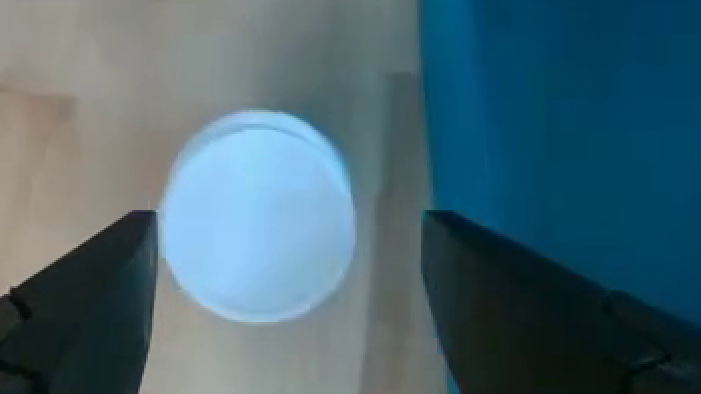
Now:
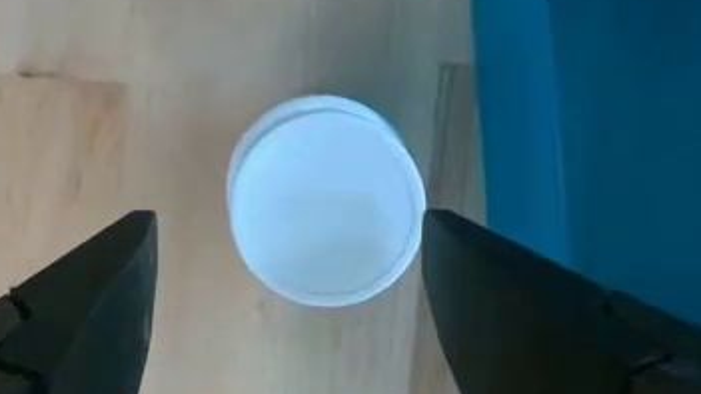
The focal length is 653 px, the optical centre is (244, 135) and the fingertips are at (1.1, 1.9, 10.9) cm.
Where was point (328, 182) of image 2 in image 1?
[257, 198]
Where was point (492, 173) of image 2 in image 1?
[435, 182]
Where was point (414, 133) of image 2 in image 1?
[356, 143]
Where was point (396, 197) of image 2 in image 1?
[330, 214]
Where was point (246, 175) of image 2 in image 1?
[178, 191]
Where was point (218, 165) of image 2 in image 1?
[158, 178]
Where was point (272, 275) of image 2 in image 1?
[204, 292]
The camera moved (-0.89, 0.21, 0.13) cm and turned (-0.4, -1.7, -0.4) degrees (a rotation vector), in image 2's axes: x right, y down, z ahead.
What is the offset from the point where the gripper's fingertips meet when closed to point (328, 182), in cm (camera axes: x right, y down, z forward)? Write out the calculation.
Same point in image 1: (257, 198)
Lens distortion: small
Corrected for the turn = (257, 198) rotated by (0.4, 1.7, 0.4) degrees = (276, 194)
Shift in x = 276 - 328 = -52 px
Pixels from centre = 276 - 244 = 32 px
Depth = (focal length × move right - pixels from centre × move ahead) / shift = (653 × (-0.89) - 32 × 0.13) / (-52) = (-581.17 - 4.16) / (-52) = -585.33 / (-52) = 11.3 cm
Right of the camera = (x - centre x) × depth / focal length = (328 - 244) × 11.3 / 653 = 1.5 cm
Down from the camera = (y - centre y) × depth / focal length = (182 - 135) × 11.3 / 653 = 0.8 cm
Offset = (right, down, depth) - fingertips = (1.5, 0.8, 11.3) - (1.1, 1.9, 10.9) = (0.4, -1.1, 0.4) cm
Is that point where the fingertips would close? maybe
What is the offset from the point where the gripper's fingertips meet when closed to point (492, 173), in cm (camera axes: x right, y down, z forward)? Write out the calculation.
Same point in image 1: (435, 182)
Lens distortion: small
Corrected for the turn = (435, 182) rotated by (0.4, 1.7, 0.4) degrees = (456, 179)
Shift in x = 456 - 492 = -36 px
Pixels from centre = 456 - 244 = 212 px
Depth = (focal length × move right - pixels from centre × move ahead) / shift = (653 × (-0.89) - 212 × 0.13) / (-36) = (-581.17 - 27.56) / (-36) = -608.73 / (-36) = 16.9 cm
Right of the camera = (x - centre x) × depth / focal length = (492 - 244) × 16.9 / 653 = 6.4 cm
Down from the camera = (y - centre y) × depth / focal length = (173 - 135) × 16.9 / 653 = 1.0 cm
Offset = (right, down, depth) - fingertips = (6.4, 1.0, 16.9) - (1.1, 1.9, 10.9) = (5.3, -0.9, 6.0) cm
Is that point where the fingertips would close? no
